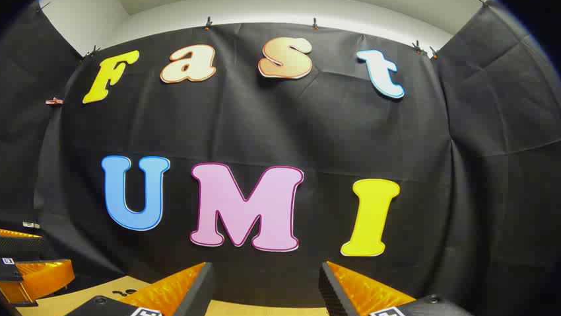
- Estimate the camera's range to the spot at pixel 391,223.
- about 62.3 centimetres
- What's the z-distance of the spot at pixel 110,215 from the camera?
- about 59.6 centimetres
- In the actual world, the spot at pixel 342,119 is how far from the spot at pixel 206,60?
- about 56.6 centimetres
